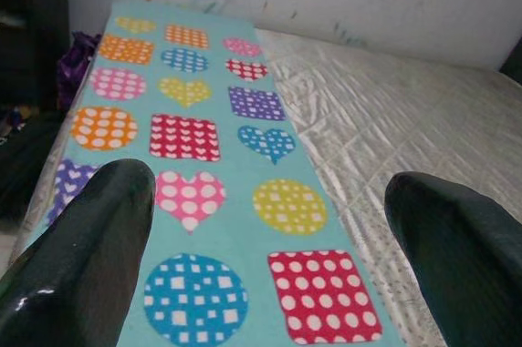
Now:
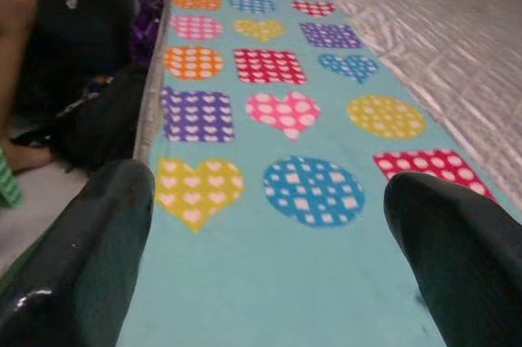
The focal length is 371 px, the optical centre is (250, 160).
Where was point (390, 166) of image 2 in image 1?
[282, 269]
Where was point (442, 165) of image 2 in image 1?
[333, 268]
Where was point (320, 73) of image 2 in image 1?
[236, 149]
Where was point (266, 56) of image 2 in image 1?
[184, 125]
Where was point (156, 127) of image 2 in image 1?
[42, 211]
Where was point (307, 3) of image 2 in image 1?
[241, 63]
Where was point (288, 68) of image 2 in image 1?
[204, 141]
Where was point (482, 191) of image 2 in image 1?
[364, 301]
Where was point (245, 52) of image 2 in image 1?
[163, 118]
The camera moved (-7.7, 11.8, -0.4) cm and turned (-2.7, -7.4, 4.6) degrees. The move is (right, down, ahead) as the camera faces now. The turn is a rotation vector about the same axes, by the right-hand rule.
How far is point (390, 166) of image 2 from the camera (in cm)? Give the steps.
In image 1: (282, 269)
Lens distortion: small
Without the rotation = (282, 269) rotated by (2.7, 7.4, -4.6) degrees = (338, 247)
Shift in y = 247 − 166 = 81 px
Pixels from centre = 247 − 160 = 87 px
Depth = (focal length × move down − pixels from centre × move ahead) ÷ shift = (371 × 11.8 − 87 × (-0.4)) ÷ 81 = (4377.8 − (-34.8)) ÷ 81 = 4412.6 ÷ 81 = 54.5 cm
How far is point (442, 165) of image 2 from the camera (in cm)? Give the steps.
In image 1: (333, 268)
Lens distortion: small
Without the rotation = (333, 268) rotated by (2.7, 7.4, -4.6) degrees = (392, 244)
Shift in y = 244 − 165 = 79 px
Pixels from centre = 244 − 160 = 84 px
Depth = (focal length × move down − pixels from centre × move ahead) ÷ shift = (371 × 11.8 − 84 × (-0.4)) ÷ 79 = (4377.8 − (-33.6)) ÷ 79 = 4411.4 ÷ 79 = 55.8 cm
